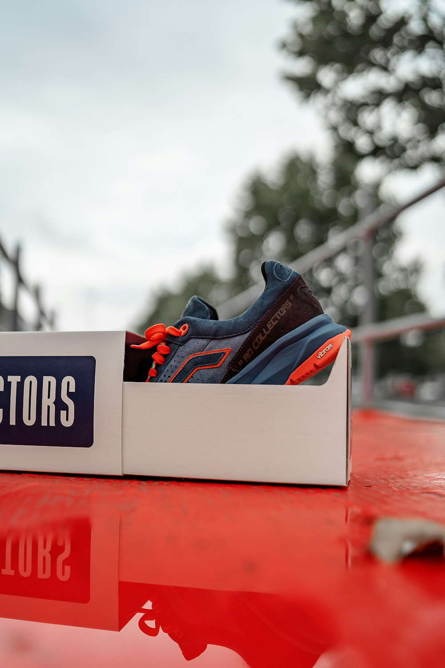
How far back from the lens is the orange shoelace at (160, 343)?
0.654 m.
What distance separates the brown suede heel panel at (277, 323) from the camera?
0.620 m.
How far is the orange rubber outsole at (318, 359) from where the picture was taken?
0.602 m.
